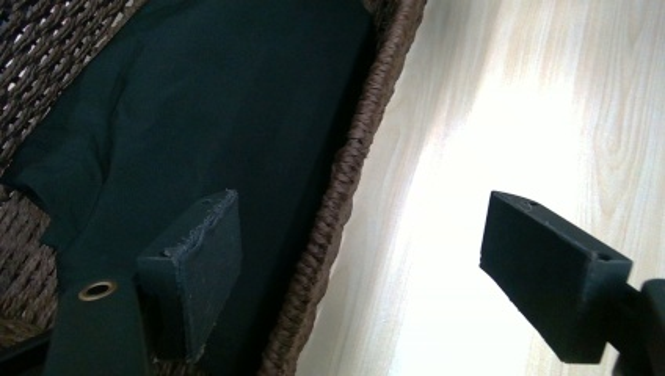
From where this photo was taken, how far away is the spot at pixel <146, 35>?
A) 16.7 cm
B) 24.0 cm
B
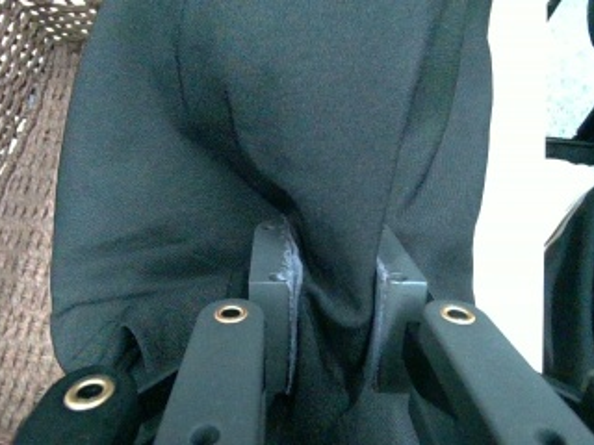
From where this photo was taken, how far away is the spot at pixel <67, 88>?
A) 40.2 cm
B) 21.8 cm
A
